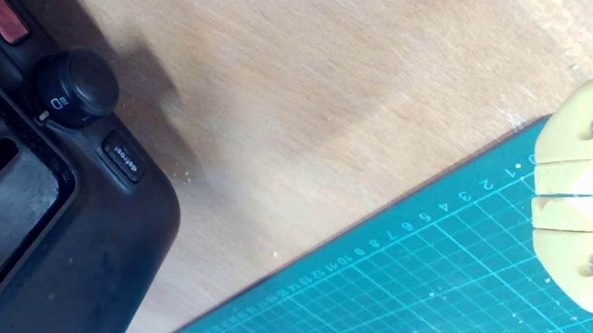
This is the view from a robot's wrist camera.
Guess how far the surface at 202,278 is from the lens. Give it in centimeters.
The surface at 202,278 sits about 44.0 cm away.
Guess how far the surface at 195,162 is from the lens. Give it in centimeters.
The surface at 195,162 sits about 35.1 cm away.
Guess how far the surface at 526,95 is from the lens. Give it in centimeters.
The surface at 526,95 sits about 26.8 cm away.
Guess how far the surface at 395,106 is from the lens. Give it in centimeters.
The surface at 395,106 sits about 28.8 cm away.
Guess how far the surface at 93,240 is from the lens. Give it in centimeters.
The surface at 93,240 sits about 25.1 cm away.
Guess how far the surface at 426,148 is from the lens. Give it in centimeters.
The surface at 426,148 sits about 30.1 cm away.
